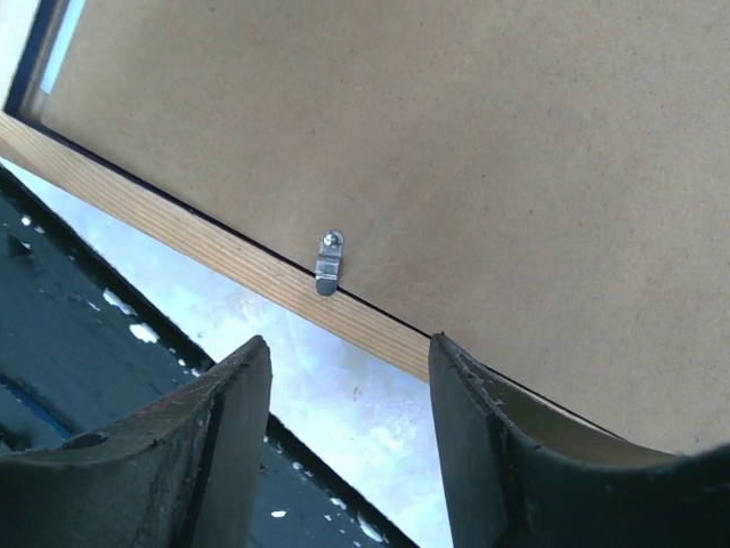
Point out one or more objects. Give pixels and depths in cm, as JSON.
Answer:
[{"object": "small metal clip", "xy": [330, 263], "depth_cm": 17.0}]

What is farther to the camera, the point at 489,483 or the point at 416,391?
the point at 416,391

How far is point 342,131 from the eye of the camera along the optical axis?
168mm

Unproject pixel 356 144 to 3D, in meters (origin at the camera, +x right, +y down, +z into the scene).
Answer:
(-0.003, -0.044, 0.168)

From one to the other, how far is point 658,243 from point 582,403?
62mm

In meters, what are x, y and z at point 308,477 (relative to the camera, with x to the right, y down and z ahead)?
(-0.024, 0.085, 0.204)

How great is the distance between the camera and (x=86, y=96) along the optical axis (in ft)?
0.567

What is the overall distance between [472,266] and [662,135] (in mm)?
75

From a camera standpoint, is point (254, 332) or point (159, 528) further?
point (254, 332)

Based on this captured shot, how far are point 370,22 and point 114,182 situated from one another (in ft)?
0.337

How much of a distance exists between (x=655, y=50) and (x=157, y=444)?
7.01 inches

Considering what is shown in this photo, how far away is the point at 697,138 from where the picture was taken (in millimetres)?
161

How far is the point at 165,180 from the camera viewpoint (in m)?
0.174

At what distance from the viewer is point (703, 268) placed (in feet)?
0.550

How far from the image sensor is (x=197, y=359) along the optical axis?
7.89 inches

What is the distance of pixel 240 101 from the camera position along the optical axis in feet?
0.553

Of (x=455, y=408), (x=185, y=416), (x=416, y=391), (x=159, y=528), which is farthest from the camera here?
(x=416, y=391)

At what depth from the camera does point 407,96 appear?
0.539ft
